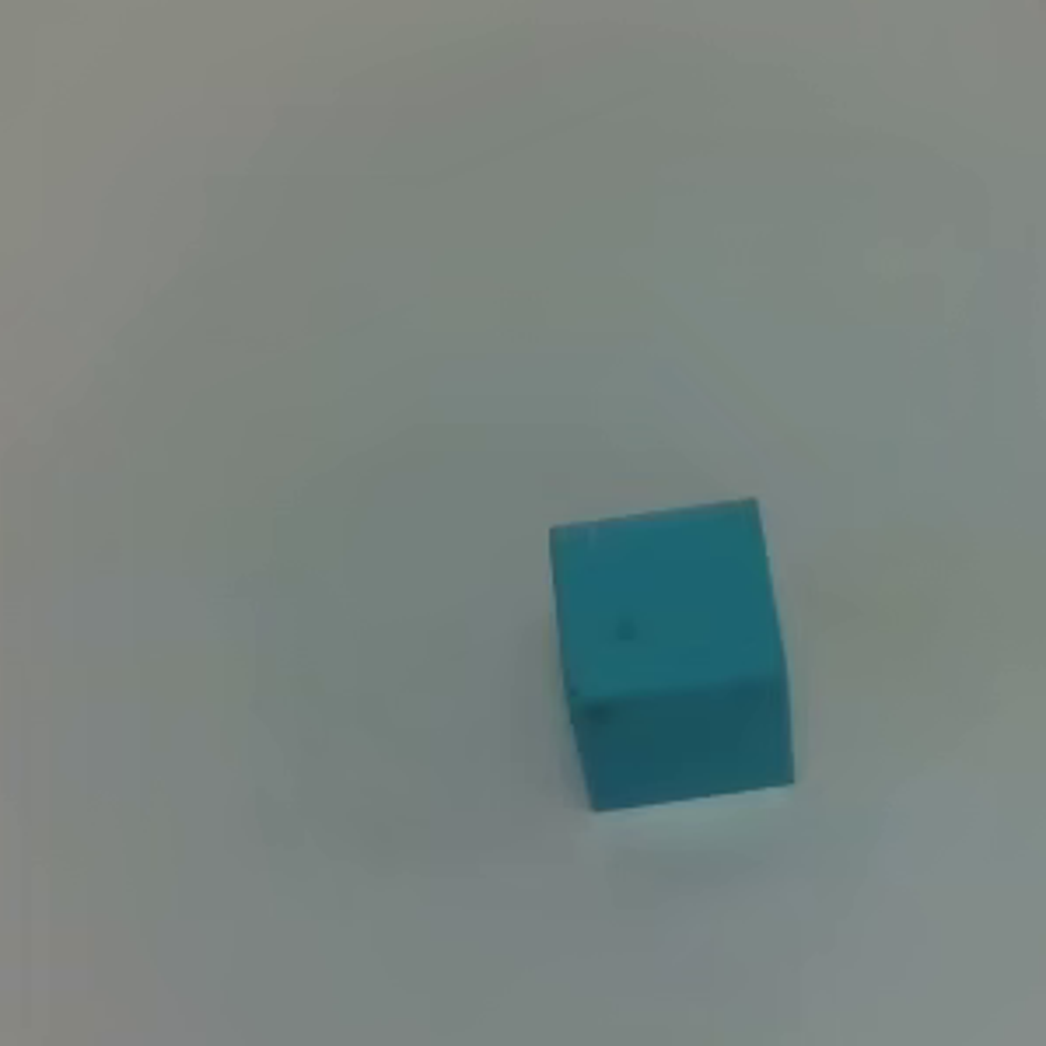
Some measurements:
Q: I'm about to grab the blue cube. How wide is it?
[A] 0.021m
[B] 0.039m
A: [B] 0.039m
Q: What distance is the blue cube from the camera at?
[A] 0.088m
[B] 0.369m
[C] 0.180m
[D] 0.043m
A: [B] 0.369m
